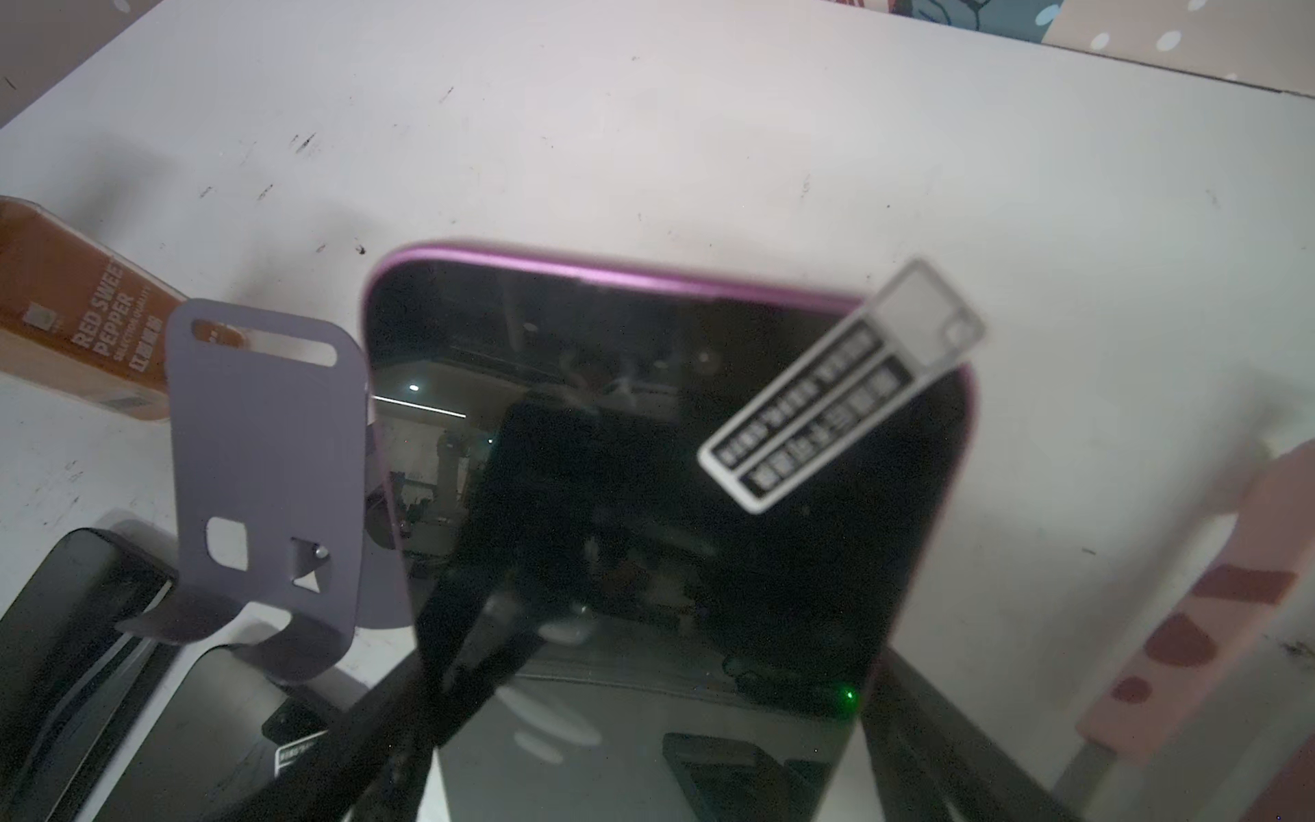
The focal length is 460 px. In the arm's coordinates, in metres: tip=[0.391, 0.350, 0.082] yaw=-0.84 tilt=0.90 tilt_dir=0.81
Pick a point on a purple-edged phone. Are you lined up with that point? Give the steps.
Purple-edged phone: at (650, 635)
Going straight down, the gripper lands at: (650, 668)
Offset right in the picture ≈ 0.003 m
Offset up in the picture ≈ 0.007 m
Picture right, in the arm's axes = (cos(yaw), sin(yaw)) = (cos(-0.84), sin(-0.84)) = (0.667, -0.745)
Picture up, in the arm's axes = (-sin(yaw), cos(yaw)) = (0.745, 0.667)
Move = offset right × picture right + offset up × picture up = 0.003 × (0.667, -0.745) + 0.007 × (0.745, 0.667) = (0.007, 0.002) m
New position = tip + move = (0.391, 0.350) + (0.007, 0.002) = (0.398, 0.352) m
Length of the move = √(0.007² + 0.002²) = 0.007 m
Lined up (within 0.02 m)? 0.007 < 0.02, so yes
